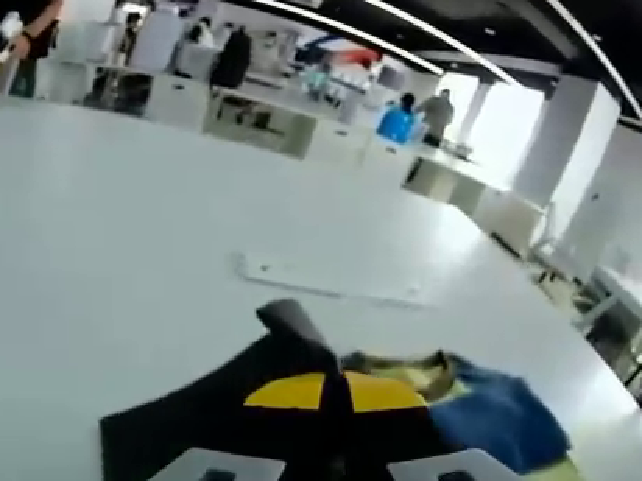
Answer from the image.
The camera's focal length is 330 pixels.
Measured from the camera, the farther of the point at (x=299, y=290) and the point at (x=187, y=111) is the point at (x=187, y=111).
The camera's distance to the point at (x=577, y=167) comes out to 3.03 metres.
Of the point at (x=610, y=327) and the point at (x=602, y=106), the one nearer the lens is the point at (x=610, y=327).
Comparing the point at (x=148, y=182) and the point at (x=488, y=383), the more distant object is the point at (x=148, y=182).
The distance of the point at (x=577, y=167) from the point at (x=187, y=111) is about 4.11 metres.
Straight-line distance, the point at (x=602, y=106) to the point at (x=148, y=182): 4.51 metres.
